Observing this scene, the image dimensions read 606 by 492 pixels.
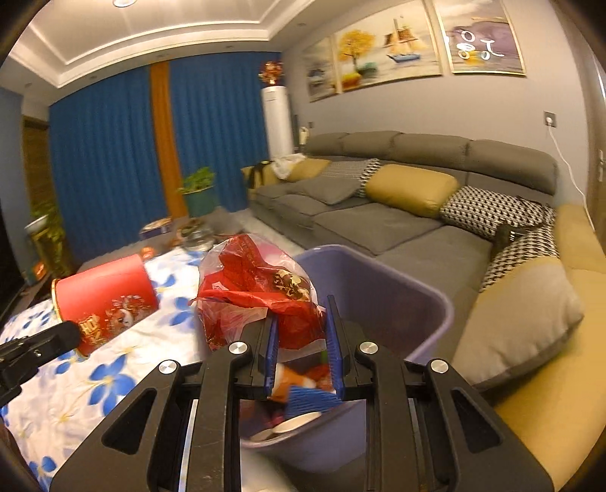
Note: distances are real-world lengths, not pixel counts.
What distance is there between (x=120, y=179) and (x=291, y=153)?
7.900ft

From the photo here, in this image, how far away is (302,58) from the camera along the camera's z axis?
2.398m

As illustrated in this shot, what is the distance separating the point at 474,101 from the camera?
3.438ft

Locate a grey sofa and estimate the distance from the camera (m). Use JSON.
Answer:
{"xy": [379, 219], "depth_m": 1.314}

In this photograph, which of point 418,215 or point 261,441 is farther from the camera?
point 418,215

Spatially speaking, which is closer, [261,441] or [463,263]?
[261,441]

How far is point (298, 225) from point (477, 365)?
1.541m

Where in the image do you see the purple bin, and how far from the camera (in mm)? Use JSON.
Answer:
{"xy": [409, 299], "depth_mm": 238}

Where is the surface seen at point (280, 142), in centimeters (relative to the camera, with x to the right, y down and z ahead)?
(-28.4, -144.2, 298.0)

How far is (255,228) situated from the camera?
249.7 cm

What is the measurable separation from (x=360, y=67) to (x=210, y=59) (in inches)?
84.25

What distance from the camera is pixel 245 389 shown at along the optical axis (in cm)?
6.4

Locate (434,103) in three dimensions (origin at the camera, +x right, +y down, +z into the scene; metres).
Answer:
(1.025, -1.111, 1.329)

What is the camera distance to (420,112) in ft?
4.863

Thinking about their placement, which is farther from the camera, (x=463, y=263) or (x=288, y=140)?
(x=288, y=140)

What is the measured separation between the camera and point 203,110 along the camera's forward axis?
8.474 ft

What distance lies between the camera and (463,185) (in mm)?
1225

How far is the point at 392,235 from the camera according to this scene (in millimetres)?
1122

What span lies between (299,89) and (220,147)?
4.506 ft
